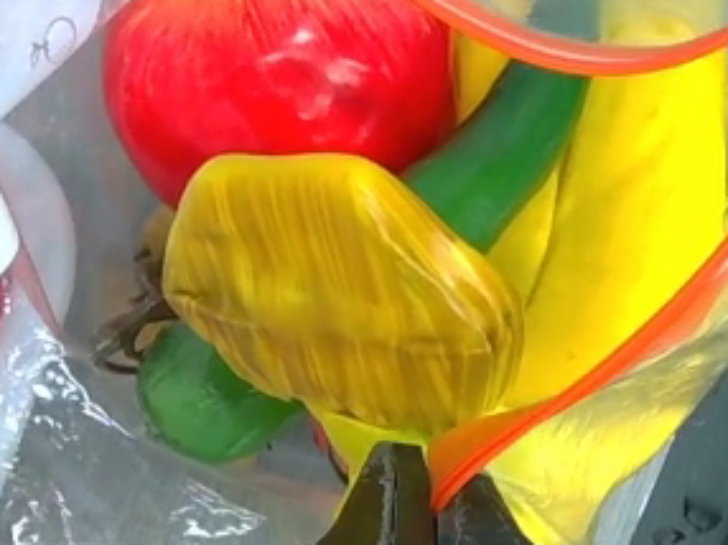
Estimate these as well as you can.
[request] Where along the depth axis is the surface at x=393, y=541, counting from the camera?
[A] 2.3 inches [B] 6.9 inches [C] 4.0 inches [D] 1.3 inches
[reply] C
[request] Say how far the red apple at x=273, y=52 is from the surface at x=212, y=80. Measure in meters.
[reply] 0.013 meters
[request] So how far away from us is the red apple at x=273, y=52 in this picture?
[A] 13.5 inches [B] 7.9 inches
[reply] B
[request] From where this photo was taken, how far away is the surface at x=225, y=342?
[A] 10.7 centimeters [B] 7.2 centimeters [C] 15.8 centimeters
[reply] C
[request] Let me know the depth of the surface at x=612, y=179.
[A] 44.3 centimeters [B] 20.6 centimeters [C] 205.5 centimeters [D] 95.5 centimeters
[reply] B
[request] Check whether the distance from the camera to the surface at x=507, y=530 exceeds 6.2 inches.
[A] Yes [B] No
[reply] B
